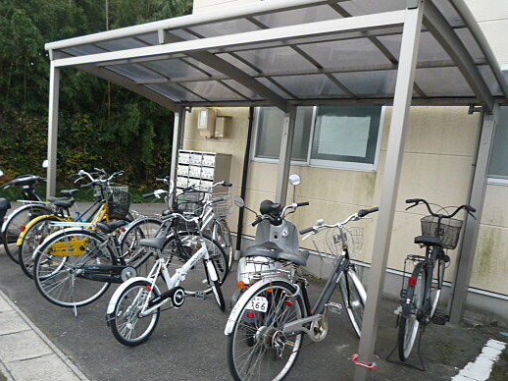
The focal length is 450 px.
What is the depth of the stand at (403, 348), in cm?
321.3
